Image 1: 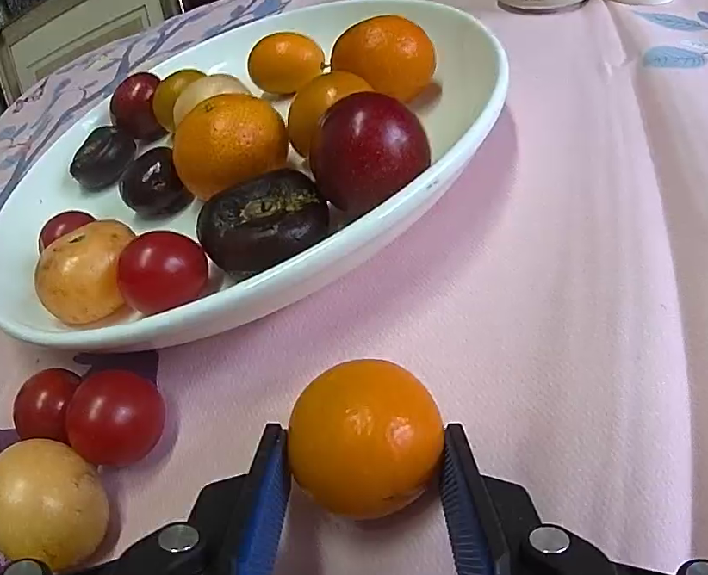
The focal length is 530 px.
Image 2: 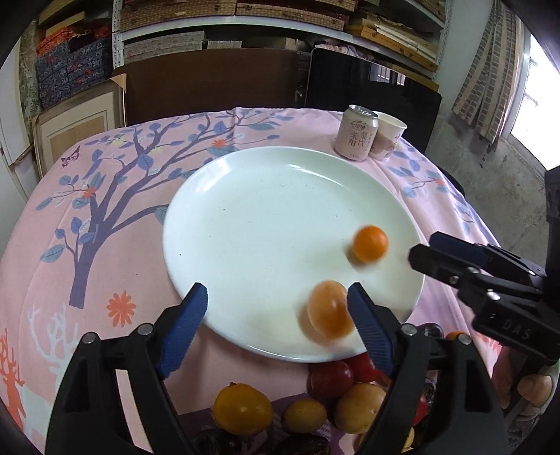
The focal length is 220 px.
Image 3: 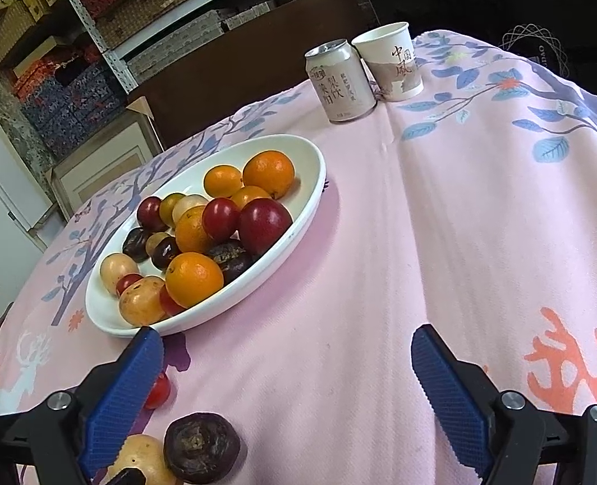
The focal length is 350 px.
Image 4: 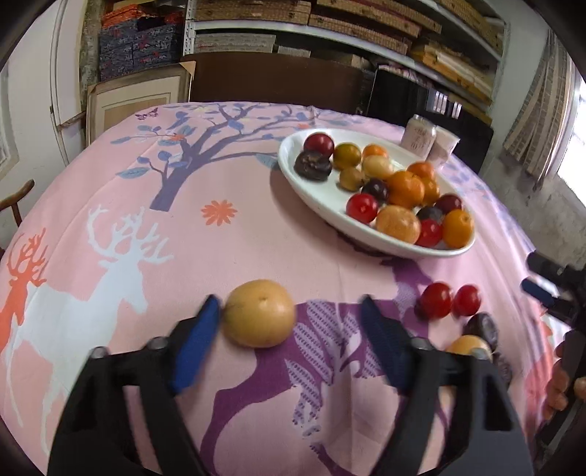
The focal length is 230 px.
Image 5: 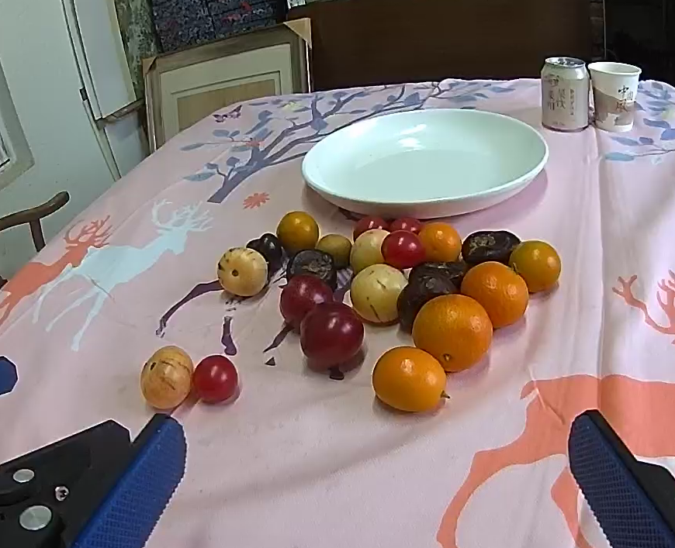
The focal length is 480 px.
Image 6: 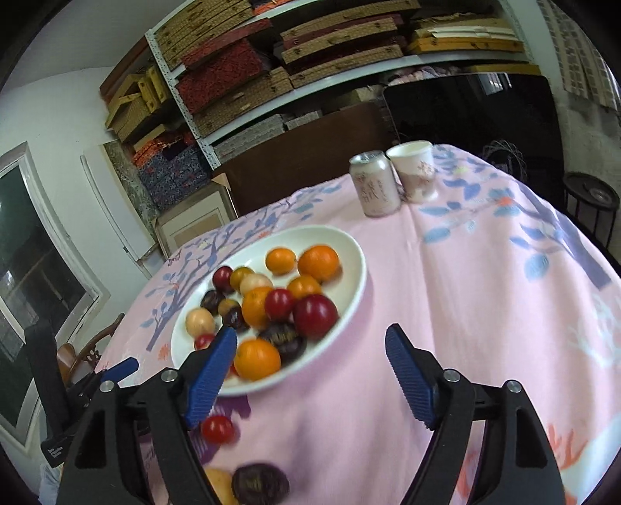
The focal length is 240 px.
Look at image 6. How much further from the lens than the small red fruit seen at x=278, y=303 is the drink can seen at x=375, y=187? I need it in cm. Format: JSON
{"answer_cm": 11.2}
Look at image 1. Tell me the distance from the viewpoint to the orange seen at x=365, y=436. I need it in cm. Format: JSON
{"answer_cm": 10.3}
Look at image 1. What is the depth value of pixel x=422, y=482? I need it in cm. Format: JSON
{"answer_cm": 10.6}
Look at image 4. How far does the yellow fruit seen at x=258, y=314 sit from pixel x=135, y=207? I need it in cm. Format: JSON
{"answer_cm": 17.1}
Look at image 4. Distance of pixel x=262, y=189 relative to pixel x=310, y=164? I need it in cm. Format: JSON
{"answer_cm": 5.8}
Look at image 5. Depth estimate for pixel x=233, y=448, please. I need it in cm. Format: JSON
{"answer_cm": 26.7}
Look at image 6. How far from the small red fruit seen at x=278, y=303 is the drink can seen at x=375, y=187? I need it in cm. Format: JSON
{"answer_cm": 22.0}
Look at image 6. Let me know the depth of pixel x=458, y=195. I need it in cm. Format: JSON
{"answer_cm": 29.4}
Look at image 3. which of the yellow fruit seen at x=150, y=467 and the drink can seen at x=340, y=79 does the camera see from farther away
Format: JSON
{"answer": "drink can"}
